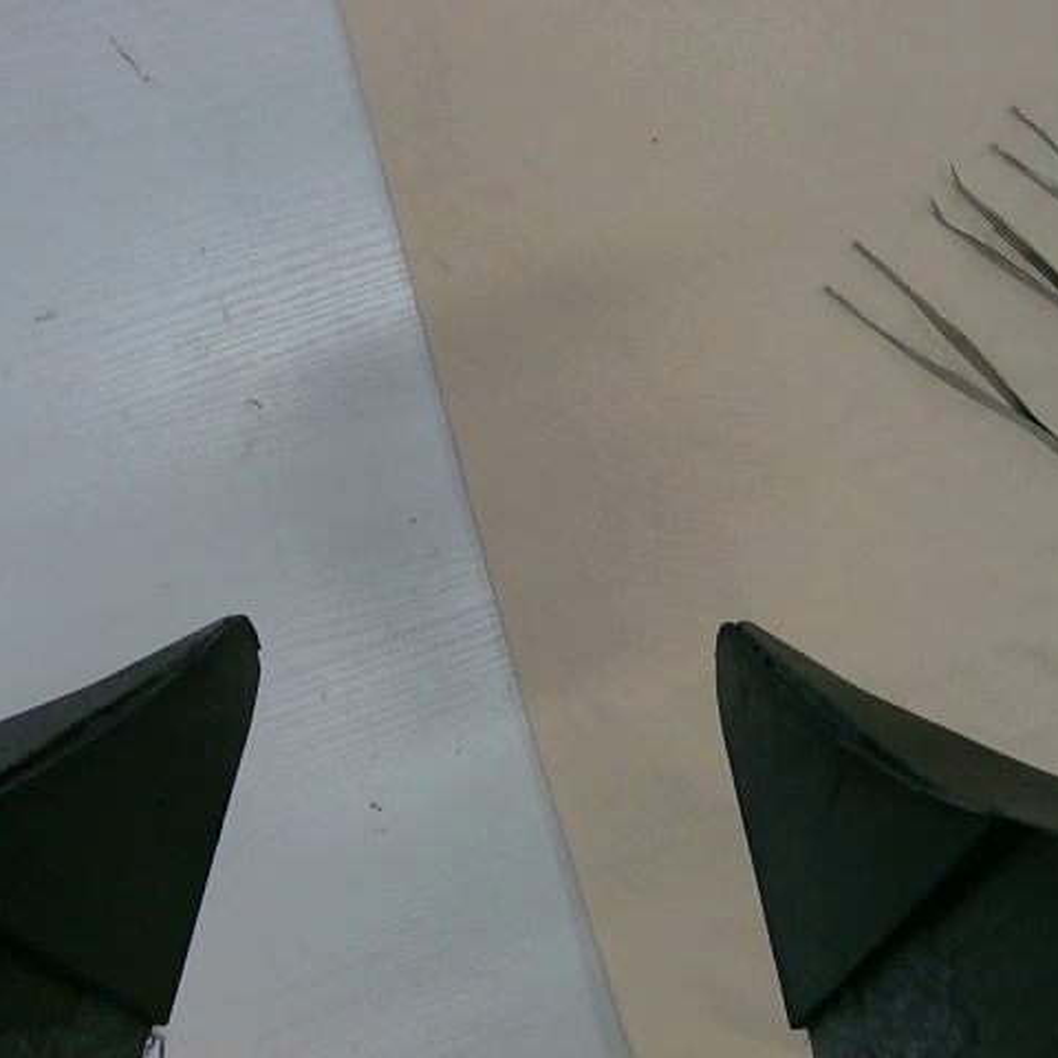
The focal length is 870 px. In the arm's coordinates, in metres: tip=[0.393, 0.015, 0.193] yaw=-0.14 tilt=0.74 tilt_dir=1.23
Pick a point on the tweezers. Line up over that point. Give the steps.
Tweezers: pixel (964, 351)
Going straight down, the gripper lands at: (424, 506)
Gap right in the picture ~ 0.216 m
Gap up in the picture ~ 0.061 m
Picture right, in the arm's axes = (cos(yaw), sin(yaw)) = (cos(-0.14), sin(-0.14)) = (0.990, -0.140)
Picture up, in the arm's axes = (-sin(yaw), cos(yaw)) = (0.140, 0.990)
Move = gap right * picture right + gap up * picture up = 0.216 * (0.990, -0.140) + 0.061 * (0.140, 0.990) = (0.222, 0.030) m
New position = tip + move = (0.393, 0.015) + (0.222, 0.030) = (0.615, 0.045) m
Length of the move = sqrt(0.222**2 + 0.030**2) = 0.224 m
Lined up before the move (within 0.02 m)? 0.224 >= 0.02, so no
